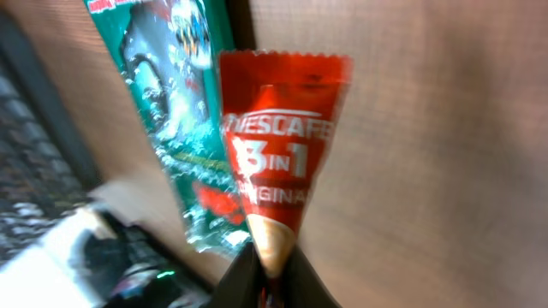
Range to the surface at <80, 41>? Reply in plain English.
In camera coordinates, the surface at <80, 41> has a depth of 0.263 m.
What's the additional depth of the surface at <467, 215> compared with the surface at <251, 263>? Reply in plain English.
The front-to-back separation from the surface at <251, 263> back to the surface at <467, 215> is 0.041 m.
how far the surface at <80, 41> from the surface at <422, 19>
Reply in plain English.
The distance of the surface at <80, 41> from the surface at <422, 19> is about 0.296 m.
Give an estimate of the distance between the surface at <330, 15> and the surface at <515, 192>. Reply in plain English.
Between the surface at <330, 15> and the surface at <515, 192>, the distance is 0.096 m.
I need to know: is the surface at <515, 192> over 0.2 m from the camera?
no
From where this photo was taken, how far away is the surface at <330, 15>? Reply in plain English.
Along the camera's viewing axis, the surface at <330, 15> is 0.110 m out.
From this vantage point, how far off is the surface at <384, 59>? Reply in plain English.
In camera coordinates, the surface at <384, 59> has a depth of 0.106 m.
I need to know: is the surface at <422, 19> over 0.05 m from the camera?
yes
